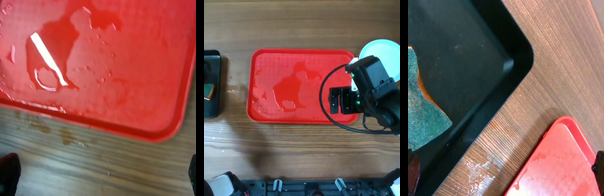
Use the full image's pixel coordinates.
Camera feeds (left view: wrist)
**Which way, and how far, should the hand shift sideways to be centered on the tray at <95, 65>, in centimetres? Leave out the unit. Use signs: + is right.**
-1.9

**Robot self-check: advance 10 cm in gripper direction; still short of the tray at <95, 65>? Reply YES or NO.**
YES.

